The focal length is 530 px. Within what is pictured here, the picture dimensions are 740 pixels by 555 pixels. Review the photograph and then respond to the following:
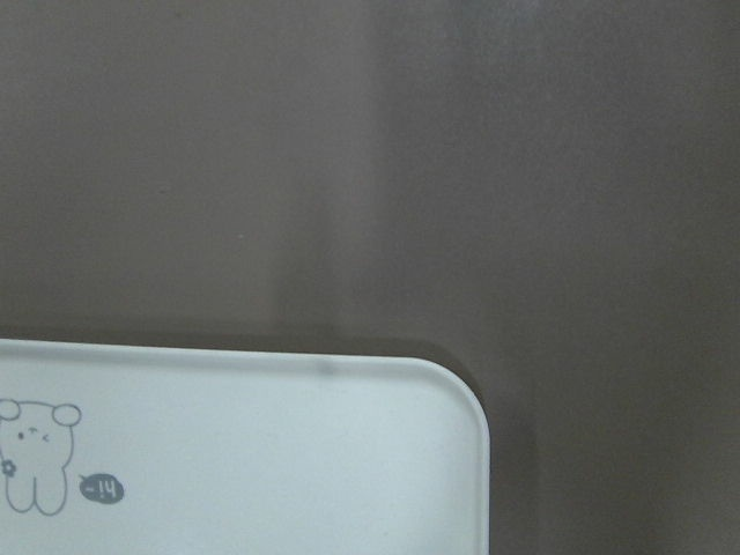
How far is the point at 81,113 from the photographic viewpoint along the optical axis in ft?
0.987

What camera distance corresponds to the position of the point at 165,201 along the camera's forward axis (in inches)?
11.20

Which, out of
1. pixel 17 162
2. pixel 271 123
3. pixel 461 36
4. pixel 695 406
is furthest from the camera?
pixel 17 162

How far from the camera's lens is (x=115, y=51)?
11.65 inches

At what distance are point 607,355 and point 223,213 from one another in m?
0.194

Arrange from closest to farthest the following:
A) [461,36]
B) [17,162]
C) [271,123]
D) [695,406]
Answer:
[695,406] → [461,36] → [271,123] → [17,162]

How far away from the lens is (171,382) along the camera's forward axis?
10.59 inches

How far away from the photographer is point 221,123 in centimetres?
27.7

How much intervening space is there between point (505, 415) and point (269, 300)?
0.409 feet

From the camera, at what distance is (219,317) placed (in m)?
0.274

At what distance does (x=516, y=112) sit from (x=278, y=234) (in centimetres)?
12.6

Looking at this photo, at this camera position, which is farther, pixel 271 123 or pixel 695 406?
pixel 271 123

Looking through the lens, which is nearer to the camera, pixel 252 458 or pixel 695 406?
pixel 695 406

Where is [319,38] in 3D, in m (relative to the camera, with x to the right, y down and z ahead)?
(-0.026, -0.117, 0.264)

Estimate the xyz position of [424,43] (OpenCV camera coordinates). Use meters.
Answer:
(0.025, -0.109, 0.251)

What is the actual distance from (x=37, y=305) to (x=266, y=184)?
156mm

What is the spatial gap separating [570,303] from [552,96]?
3.59 inches

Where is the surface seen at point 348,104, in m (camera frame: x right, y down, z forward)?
(-0.011, -0.083, 0.259)

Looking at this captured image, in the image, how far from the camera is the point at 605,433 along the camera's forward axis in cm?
22.5

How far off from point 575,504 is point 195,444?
0.178 m

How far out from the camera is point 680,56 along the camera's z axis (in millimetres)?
223

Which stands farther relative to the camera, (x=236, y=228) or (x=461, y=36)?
(x=236, y=228)

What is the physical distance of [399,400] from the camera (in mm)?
243
